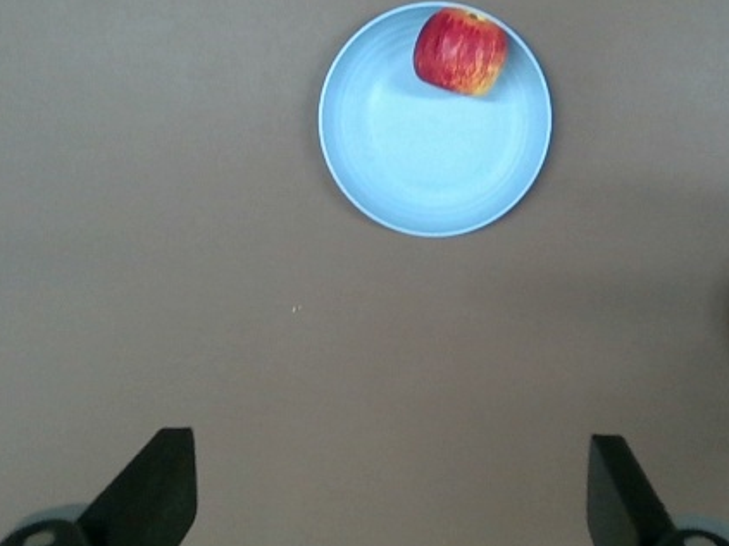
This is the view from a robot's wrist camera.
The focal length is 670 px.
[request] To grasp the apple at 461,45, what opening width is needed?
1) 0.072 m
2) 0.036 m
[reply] 1
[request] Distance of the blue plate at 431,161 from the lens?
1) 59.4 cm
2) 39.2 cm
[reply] 1
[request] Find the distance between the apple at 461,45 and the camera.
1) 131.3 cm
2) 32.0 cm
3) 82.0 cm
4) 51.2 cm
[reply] 4
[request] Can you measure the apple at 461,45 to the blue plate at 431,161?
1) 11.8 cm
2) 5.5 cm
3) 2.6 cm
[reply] 1
